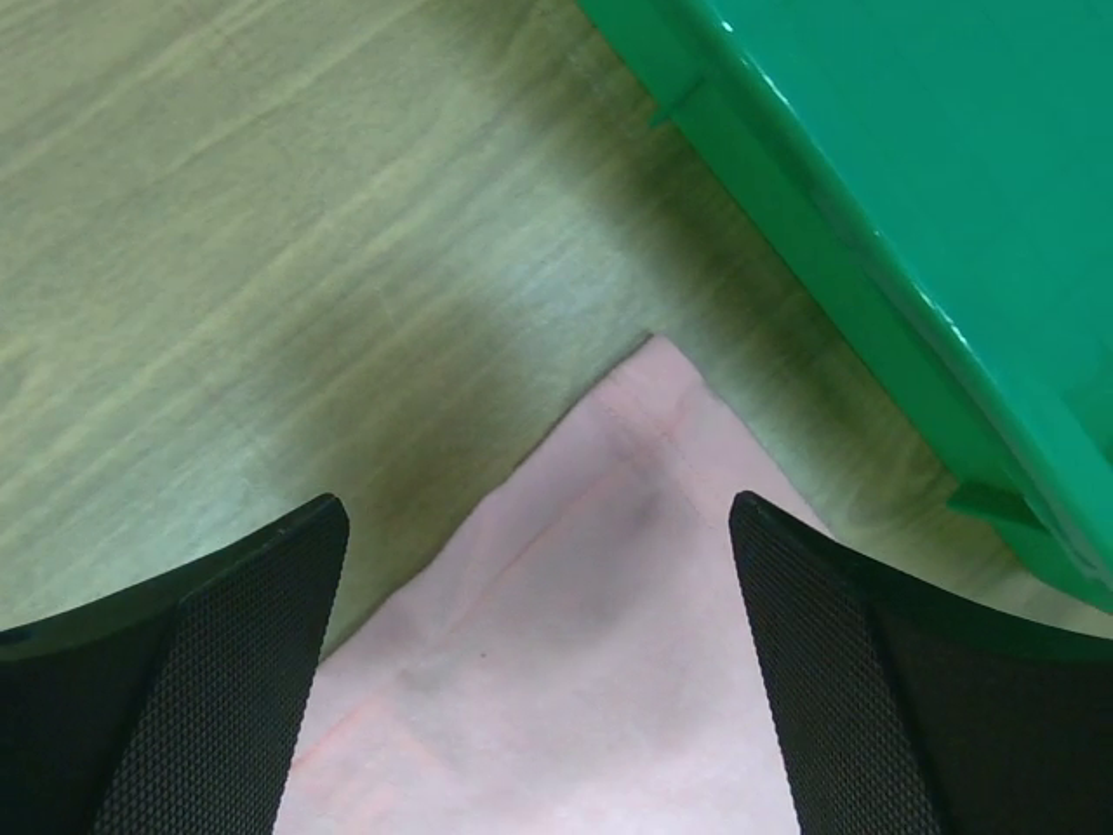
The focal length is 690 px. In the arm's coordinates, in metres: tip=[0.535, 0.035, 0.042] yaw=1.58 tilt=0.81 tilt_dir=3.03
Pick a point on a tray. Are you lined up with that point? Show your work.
Tray: at (835, 140)
Going straight down, the gripper lands at: (525, 494)
Offset right in the image ≈ 0.046 m
Offset up in the image ≈ 0.067 m
Image right, in the arm's axes = (cos(yaw), sin(yaw)) = (cos(1.58), sin(1.58)) = (-0.009, 1.000)
Image up, in the arm's axes = (-sin(yaw), cos(yaw)) = (-1.000, -0.009)
Move = offset right × image right + offset up × image up = 0.046 × (-0.009, 1.000) + 0.067 × (-1.000, -0.009) = (-0.067, 0.045) m
Goal = tip + move = (0.535, 0.035) + (-0.067, 0.045) = (0.468, 0.080) m
Length of the move = √((-0.067)² + 0.045²) = 0.081 m
Lined up (within 0.02 m)? 0.081 ≥ 0.02, so no
